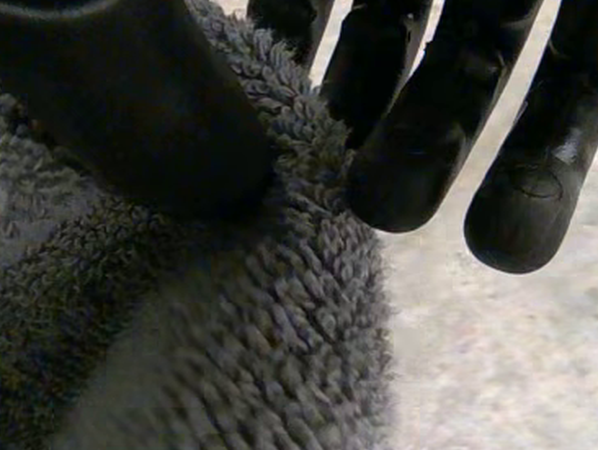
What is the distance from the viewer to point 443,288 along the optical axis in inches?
25.87

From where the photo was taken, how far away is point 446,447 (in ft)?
2.082

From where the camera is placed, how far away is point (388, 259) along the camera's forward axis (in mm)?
688

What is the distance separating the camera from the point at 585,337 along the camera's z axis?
1.939 ft

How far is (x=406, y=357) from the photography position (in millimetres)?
667

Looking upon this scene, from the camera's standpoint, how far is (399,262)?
26.85 inches

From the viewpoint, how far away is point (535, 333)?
2.009ft

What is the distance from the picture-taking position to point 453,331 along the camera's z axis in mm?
647
